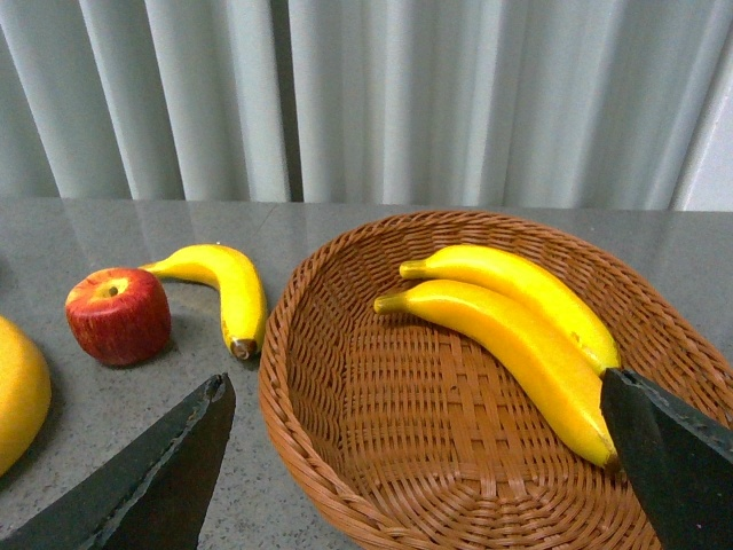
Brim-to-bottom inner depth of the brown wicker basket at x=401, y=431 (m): 0.059 meters
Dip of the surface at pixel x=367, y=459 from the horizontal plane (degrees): 2°
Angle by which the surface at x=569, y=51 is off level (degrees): 85°
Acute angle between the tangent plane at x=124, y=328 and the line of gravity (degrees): 7°
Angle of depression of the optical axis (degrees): 29°
